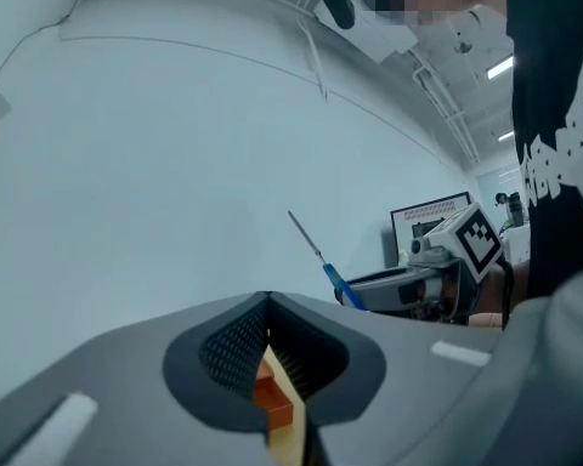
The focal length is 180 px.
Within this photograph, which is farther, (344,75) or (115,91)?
(344,75)

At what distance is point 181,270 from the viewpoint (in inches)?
20.65

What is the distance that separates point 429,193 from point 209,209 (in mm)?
2089

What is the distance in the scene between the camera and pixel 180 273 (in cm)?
52.1

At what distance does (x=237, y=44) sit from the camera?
2.307 ft

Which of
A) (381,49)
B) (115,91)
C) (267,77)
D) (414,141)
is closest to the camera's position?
(115,91)

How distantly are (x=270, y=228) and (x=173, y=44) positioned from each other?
1073mm

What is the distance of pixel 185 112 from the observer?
1.820ft

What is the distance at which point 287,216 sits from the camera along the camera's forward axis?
29.70 inches

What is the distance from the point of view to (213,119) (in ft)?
2.025

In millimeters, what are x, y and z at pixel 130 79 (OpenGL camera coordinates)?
(-662, 621, -418)

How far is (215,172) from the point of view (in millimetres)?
611

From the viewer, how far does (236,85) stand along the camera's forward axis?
2.246ft

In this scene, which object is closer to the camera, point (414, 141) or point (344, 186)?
point (344, 186)

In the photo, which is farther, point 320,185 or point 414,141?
point 414,141

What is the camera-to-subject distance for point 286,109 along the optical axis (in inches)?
32.44

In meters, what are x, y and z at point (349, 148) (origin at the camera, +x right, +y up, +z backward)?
(0.369, 0.510, -1.046)

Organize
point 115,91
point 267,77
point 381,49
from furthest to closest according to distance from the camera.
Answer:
point 381,49 > point 267,77 > point 115,91

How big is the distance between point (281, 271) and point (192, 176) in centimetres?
48.5

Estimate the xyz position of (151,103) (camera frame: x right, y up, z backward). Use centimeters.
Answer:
(-54.5, 49.4, -47.8)

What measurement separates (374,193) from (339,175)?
0.317 meters

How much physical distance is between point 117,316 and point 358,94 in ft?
6.623

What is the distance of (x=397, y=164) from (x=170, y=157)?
160.9cm
